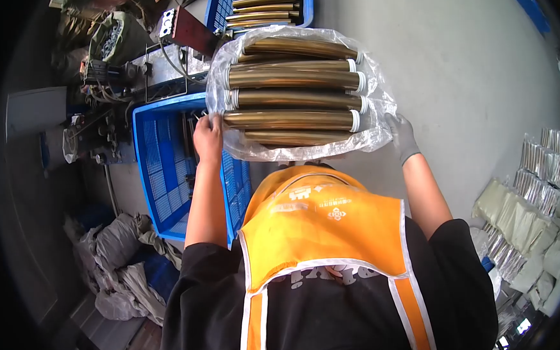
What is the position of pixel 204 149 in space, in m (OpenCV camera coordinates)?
(-0.173, -0.057, 0.426)

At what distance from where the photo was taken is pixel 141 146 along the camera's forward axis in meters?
0.942

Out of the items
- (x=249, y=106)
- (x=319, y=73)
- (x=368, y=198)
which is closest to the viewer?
(x=368, y=198)

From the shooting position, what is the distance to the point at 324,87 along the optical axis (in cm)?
49.7

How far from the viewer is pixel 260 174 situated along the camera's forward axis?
4.509 feet

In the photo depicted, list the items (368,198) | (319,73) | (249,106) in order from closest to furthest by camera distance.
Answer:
1. (368,198)
2. (319,73)
3. (249,106)

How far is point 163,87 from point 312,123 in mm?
1063

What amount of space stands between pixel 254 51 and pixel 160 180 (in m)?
1.014

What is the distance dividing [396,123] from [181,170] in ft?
4.671

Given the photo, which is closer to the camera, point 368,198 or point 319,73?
point 368,198

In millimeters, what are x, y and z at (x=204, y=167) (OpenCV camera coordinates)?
(-171, -16, 422)

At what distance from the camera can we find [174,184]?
1312mm

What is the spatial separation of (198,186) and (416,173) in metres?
0.489

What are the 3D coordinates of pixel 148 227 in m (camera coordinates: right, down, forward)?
(-1.460, 0.591, 1.773)

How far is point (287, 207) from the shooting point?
0.949 feet

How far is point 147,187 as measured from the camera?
0.996 metres

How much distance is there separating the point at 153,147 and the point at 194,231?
3.156 ft

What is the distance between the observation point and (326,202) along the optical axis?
30.2cm

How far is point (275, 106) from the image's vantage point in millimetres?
523

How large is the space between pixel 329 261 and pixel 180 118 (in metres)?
1.455

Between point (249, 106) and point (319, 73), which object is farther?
point (249, 106)

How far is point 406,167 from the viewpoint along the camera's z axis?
399 millimetres
